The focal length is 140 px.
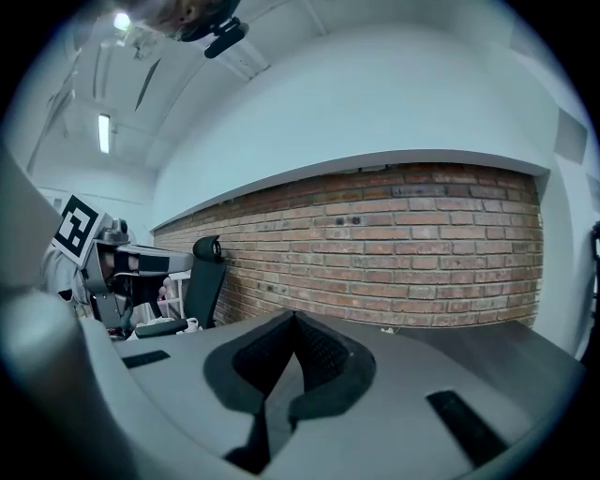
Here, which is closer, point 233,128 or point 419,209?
point 419,209

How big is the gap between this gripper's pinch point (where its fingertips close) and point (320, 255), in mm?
548

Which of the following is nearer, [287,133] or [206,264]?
[287,133]

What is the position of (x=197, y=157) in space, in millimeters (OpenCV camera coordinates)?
(-1048, -879, 1163)

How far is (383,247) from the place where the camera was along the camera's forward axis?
0.516 m

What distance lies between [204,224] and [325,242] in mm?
1151

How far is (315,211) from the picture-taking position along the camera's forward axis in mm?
667

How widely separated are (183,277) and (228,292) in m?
0.669

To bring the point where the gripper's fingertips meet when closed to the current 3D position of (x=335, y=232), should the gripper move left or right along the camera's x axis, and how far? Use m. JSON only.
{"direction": "right", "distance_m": 0.172}

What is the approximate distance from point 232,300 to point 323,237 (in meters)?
0.798

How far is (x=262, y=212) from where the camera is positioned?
828 mm

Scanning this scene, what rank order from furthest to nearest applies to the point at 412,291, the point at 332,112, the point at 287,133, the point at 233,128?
1. the point at 233,128
2. the point at 287,133
3. the point at 332,112
4. the point at 412,291

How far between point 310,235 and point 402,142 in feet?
1.768

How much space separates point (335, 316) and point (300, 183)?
676 millimetres

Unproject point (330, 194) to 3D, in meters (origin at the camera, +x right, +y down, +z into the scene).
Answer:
(0.152, -0.220, 0.637)

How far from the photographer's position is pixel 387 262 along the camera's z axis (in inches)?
19.89

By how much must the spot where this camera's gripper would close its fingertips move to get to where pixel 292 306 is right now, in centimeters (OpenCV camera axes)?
(-1.9, 28.1, 58.5)

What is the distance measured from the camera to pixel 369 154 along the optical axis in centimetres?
43.9

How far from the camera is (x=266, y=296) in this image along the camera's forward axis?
77.6 centimetres

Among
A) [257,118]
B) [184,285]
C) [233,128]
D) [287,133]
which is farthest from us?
[184,285]

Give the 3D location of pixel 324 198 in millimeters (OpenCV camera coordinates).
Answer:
(127, -204, 649)

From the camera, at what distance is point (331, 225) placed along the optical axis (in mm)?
627

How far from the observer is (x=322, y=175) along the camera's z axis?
25.97 inches

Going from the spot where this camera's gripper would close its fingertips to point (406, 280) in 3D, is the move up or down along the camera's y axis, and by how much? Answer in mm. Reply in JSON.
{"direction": "down", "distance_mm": 101}

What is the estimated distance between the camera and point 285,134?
62.5cm

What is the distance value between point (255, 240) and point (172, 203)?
5.220 ft

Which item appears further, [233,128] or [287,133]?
[233,128]
